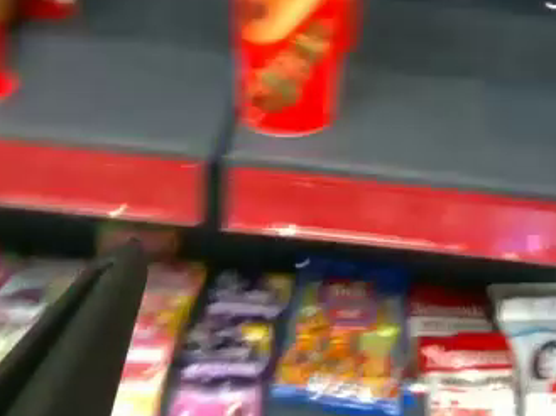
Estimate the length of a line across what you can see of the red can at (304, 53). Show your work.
True size ≈ 6.7 cm
Endpoints: (237, 53), (345, 53)
Apparent size = 345 - 237 = 108 px
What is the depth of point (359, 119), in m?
0.39
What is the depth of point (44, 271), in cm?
78.2
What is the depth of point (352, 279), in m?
0.78
